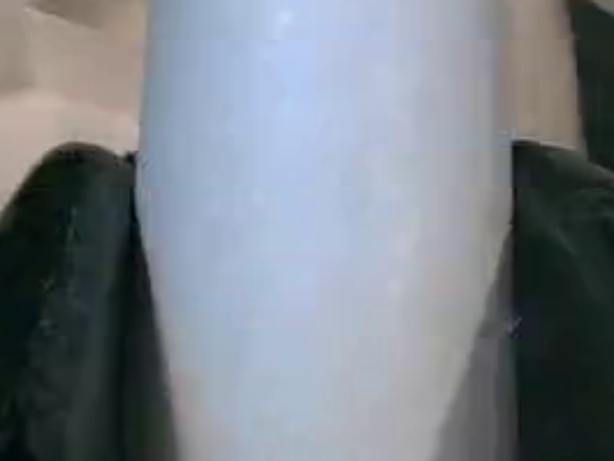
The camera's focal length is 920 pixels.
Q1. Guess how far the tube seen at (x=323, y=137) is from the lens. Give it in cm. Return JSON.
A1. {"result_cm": 8.5}

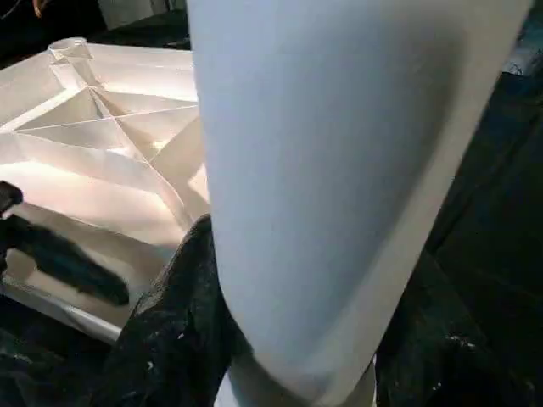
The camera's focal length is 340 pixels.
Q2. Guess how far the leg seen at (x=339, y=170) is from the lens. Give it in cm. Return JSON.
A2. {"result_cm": 4.6}

